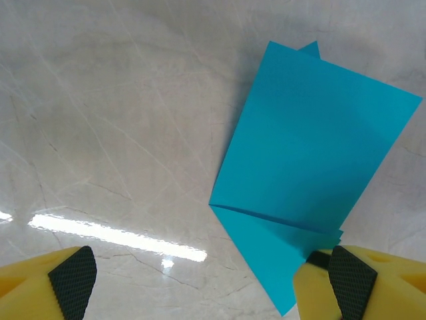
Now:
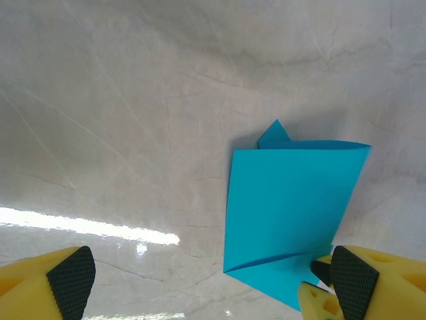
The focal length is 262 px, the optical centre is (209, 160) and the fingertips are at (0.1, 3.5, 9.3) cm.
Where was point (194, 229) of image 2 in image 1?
[229, 242]
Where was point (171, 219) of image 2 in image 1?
[209, 230]
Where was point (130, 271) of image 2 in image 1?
[170, 276]
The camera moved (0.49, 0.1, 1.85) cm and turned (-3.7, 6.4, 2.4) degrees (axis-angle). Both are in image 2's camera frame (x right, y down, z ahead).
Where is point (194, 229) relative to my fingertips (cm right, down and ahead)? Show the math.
In image 1: (229, 242)
Lens distortion: small
Without the rotation = (229, 242) rotated by (3.7, -6.4, -2.4) degrees = (203, 223)
Parallax in x = 203 - 194 = 9 px, too small to triangulate
Depth ≈ 16.8 cm
Right of the camera = (x - centre x) * depth / focal length = (194 - 209) * 16.8 / 262 = -1.0 cm
Down from the camera = (y - centre y) * depth / focal length = (229 - 160) * 16.8 / 262 = 4.4 cm
Offset = (right, down, depth) - fingertips = (-1.0, 4.4, 16.8) - (0.1, 3.5, 9.3) = (-1.1, 0.9, 7.5) cm
Between the fingers? no
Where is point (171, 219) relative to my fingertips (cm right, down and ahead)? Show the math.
In image 1: (209, 230)
Lens distortion: small
Without the rotation = (209, 230) rotated by (3.7, -6.4, -2.4) degrees = (182, 213)
Parallax in x = 182 - 171 = 11 px
Pixels from centre = 182 - 209 = -27 px
Depth = (focal length * move right - pixels from centre * move ahead) / parallax = (262 * 0.49 - (-27) * 1.85) / 11 = (128.38 - (-49.95)) / 11 = 178.33 / 11 = 16.2 cm
Right of the camera = (x - centre x) * depth / focal length = (171 - 209) * 16.2 / 262 = -2.3 cm
Down from the camera = (y - centre y) * depth / focal length = (219 - 160) * 16.2 / 262 = 3.6 cm
Offset = (right, down, depth) - fingertips = (-2.3, 3.6, 16.2) - (0.1, 3.5, 9.3) = (-2.4, 0.1, 6.9) cm
Between the fingers? no
